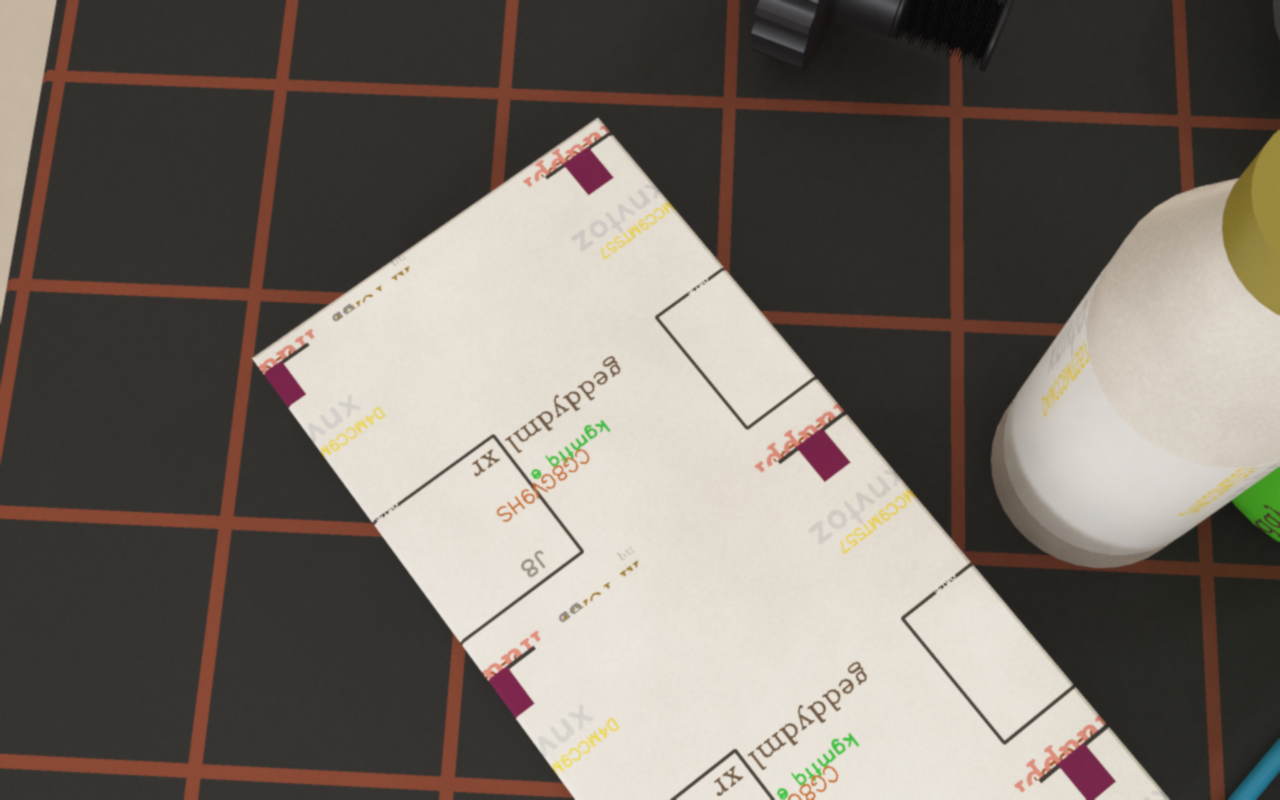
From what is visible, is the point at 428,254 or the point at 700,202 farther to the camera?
the point at 700,202

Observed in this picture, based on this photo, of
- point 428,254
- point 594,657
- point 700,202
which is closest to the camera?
point 594,657

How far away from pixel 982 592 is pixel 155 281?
207 mm

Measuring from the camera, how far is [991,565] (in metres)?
0.373

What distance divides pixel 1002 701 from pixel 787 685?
0.042 meters

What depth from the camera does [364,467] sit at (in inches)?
13.39

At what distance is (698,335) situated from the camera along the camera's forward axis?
13.68 inches

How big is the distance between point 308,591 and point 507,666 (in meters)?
0.068

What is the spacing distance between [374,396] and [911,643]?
121mm

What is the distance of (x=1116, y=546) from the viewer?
351 millimetres

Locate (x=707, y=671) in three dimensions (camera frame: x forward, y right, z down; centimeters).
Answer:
(32.7, 1.3, 5.4)

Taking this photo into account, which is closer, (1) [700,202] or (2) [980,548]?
(2) [980,548]

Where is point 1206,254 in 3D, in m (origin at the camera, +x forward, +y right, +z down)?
(0.256, 0.088, -0.023)

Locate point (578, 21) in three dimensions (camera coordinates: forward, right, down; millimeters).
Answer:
(415, -15, -95)

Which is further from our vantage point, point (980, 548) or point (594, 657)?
point (980, 548)

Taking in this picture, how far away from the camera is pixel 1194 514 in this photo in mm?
323

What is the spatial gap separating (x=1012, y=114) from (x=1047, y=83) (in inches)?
0.49

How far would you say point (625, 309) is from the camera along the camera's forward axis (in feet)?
1.146

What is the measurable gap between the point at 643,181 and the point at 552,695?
0.112 metres

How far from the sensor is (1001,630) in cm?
32.8

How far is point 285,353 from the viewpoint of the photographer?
0.347 meters

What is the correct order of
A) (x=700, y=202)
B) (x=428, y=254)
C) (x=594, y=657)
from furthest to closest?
(x=700, y=202) > (x=428, y=254) > (x=594, y=657)

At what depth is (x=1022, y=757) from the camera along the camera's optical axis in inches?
12.65
